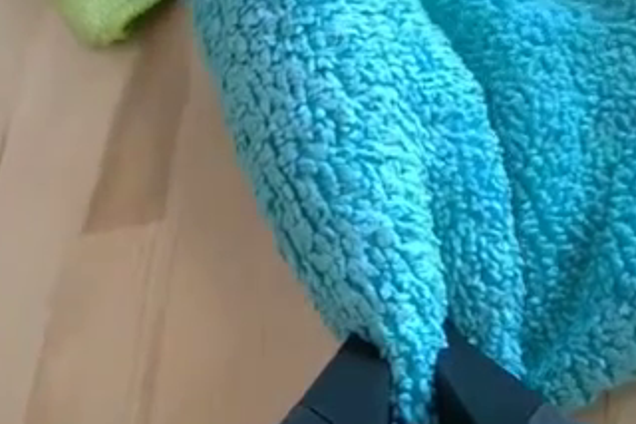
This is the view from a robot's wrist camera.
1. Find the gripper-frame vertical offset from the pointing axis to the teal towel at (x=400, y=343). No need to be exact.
1 cm up
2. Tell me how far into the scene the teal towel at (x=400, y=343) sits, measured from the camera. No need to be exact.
around 9 cm
